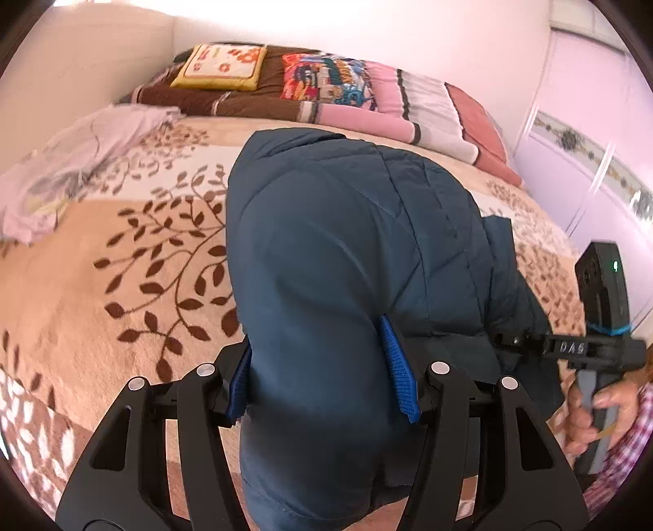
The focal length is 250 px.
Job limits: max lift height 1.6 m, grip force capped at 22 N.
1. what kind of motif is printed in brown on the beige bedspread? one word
Leaves
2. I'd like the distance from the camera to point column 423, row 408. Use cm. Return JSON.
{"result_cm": 6}
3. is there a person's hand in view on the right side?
Yes, a hand is visible at the right edge.
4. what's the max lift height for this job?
1.6 m
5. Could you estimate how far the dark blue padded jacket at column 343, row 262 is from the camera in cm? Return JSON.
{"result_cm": 12}
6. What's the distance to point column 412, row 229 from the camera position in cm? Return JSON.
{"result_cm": 15}
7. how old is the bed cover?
Can't tell from a photo
